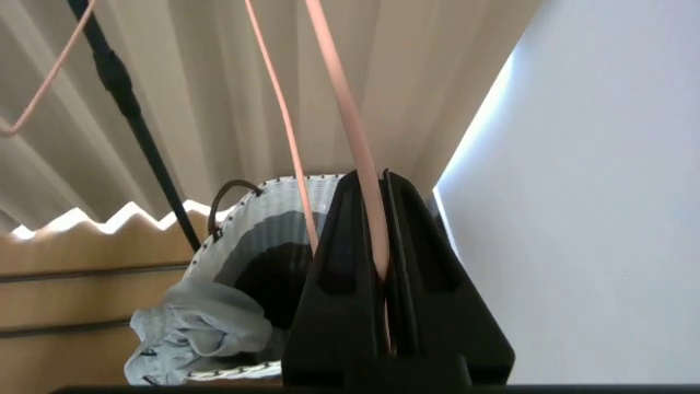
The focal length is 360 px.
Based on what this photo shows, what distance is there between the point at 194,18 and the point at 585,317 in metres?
0.962

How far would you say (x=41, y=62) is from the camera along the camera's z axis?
0.668 meters

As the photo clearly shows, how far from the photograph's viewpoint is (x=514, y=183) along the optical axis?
2.757 feet

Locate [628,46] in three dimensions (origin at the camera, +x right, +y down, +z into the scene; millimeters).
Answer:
(454, -250, 575)

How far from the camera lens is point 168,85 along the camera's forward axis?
75.4cm

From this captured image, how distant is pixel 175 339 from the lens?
0.569 metres

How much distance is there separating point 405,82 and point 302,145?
32.9 centimetres

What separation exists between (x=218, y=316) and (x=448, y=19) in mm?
783

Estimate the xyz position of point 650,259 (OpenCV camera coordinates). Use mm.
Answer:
(492, 99, 579)

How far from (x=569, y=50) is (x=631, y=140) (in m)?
0.206

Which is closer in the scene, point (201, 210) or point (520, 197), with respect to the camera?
point (520, 197)

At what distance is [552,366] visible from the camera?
824 millimetres

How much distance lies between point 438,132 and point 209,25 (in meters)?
0.682

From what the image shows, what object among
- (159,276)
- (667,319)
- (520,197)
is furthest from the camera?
(159,276)

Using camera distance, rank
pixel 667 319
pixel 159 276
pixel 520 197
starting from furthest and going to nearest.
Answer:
pixel 159 276, pixel 520 197, pixel 667 319

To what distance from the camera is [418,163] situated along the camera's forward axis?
1218 millimetres

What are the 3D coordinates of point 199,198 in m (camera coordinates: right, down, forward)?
(-0.486, -0.002, 1.144)

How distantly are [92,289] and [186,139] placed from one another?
0.528m

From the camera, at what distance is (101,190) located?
3.296 ft

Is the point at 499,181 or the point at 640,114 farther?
the point at 499,181

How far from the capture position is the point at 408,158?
1205mm

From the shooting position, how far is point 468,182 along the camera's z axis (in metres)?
1.030

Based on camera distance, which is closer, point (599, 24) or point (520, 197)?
point (599, 24)
